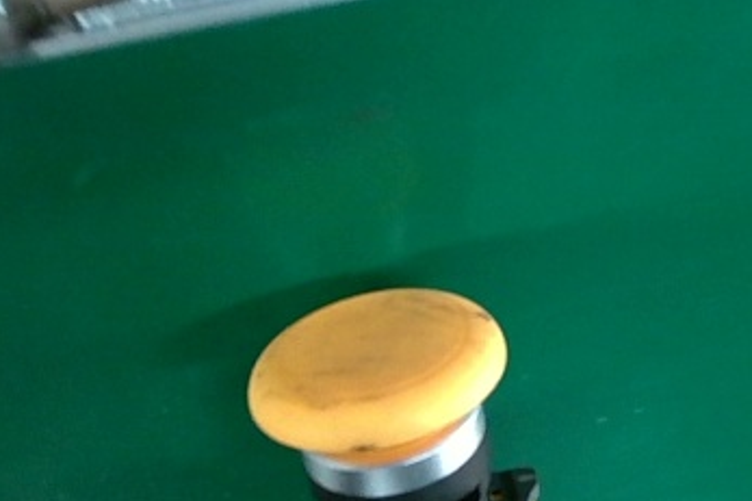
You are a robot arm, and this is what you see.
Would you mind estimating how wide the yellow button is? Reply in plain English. The estimated width of the yellow button is 4.0 cm.
